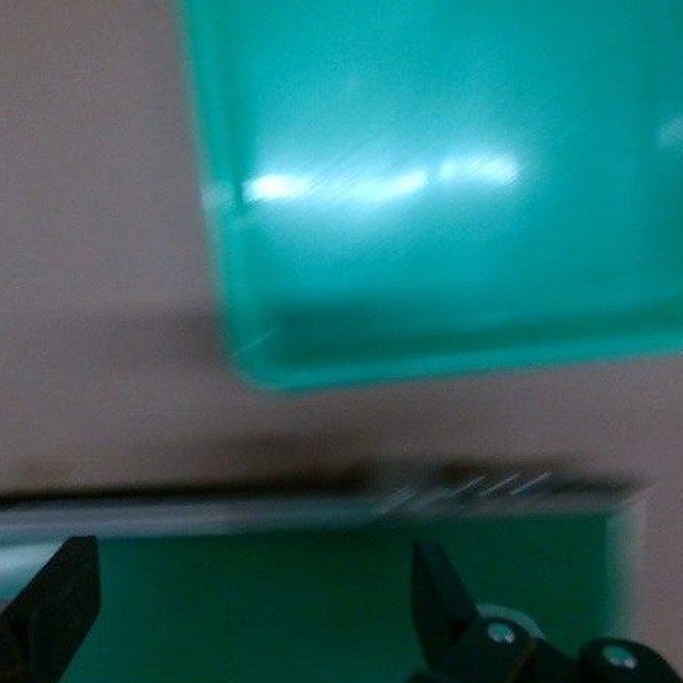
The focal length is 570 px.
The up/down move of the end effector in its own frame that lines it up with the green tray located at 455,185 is 5.1in up.
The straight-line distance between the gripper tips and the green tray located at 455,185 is 8.2in.
